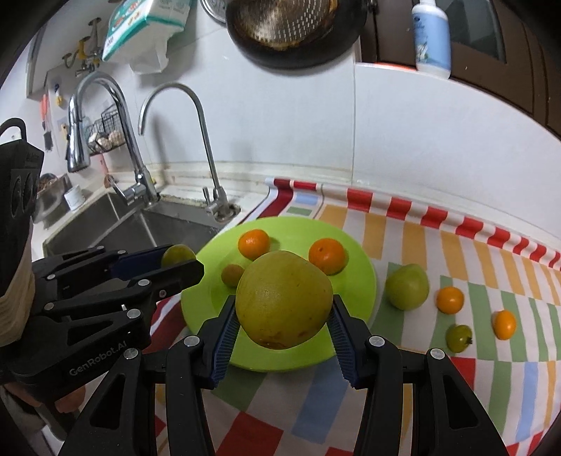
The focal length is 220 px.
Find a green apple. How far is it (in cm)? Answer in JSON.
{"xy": [407, 286], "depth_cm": 18.2}
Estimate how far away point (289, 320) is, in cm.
8.6
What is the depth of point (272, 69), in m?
0.275
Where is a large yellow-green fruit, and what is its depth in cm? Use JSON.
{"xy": [284, 298], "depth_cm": 8.7}
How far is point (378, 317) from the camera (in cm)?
20.1
